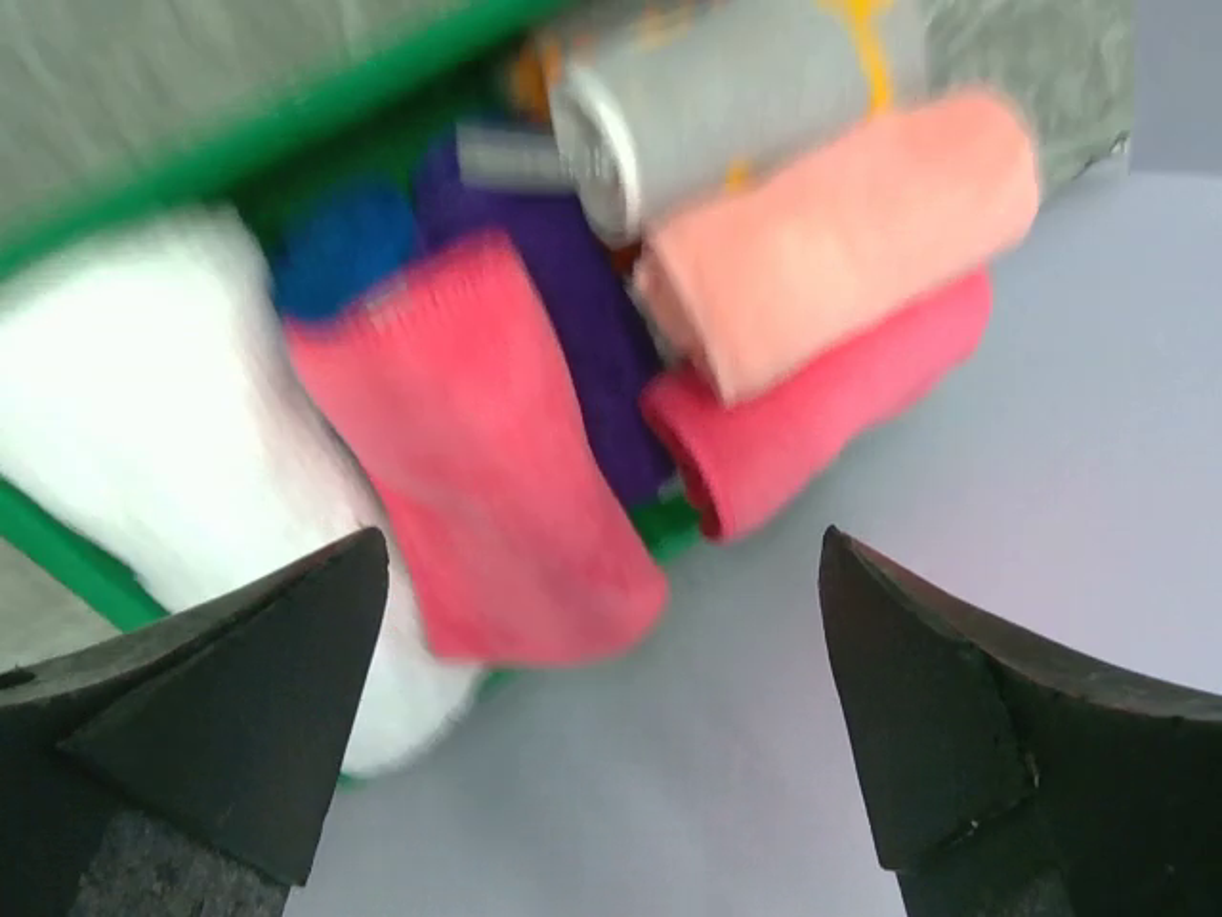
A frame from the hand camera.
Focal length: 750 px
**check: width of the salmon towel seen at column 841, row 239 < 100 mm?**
Yes

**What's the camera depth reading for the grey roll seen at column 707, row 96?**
237 mm

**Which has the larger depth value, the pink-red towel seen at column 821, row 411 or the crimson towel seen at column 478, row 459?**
The pink-red towel

